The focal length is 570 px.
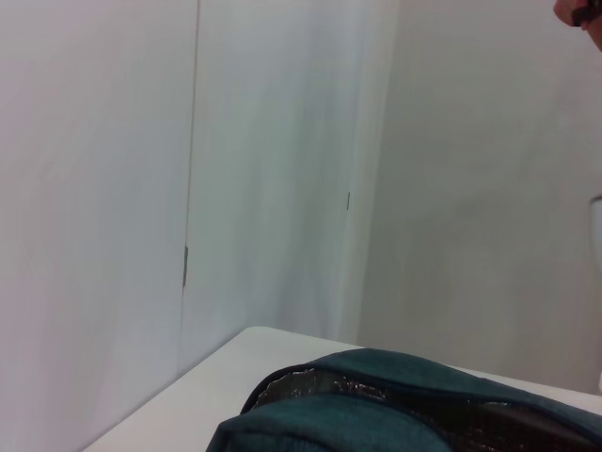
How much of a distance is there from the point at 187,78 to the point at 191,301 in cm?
23.7

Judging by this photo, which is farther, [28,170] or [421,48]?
[421,48]

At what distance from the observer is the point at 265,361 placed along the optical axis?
2.337 ft

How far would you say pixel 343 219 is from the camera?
1.28 m

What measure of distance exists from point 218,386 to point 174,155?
0.26 m

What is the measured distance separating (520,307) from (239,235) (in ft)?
3.66

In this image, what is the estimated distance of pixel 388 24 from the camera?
140.6 centimetres

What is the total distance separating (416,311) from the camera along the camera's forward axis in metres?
1.65

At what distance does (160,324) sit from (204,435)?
0.374ft

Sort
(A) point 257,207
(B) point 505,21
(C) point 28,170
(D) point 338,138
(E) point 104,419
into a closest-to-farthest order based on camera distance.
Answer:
1. (C) point 28,170
2. (E) point 104,419
3. (A) point 257,207
4. (D) point 338,138
5. (B) point 505,21

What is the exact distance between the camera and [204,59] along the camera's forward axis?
56.2cm

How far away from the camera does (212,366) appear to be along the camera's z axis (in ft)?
2.21

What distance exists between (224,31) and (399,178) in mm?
1072

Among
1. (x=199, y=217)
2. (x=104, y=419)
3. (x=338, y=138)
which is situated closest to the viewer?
(x=104, y=419)

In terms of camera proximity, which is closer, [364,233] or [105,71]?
[105,71]

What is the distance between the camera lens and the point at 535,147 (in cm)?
150.0

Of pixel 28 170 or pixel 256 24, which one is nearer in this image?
pixel 28 170

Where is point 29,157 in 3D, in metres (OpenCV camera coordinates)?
(-0.168, -0.045, 0.367)

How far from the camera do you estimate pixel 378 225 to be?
1.63 meters

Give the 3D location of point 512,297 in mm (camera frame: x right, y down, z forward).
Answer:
(593, 186, 1575)

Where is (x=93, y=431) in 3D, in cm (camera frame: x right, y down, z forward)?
(-17.0, 17.2, 49.1)

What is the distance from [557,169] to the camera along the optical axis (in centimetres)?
149.9

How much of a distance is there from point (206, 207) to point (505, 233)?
1.14 metres
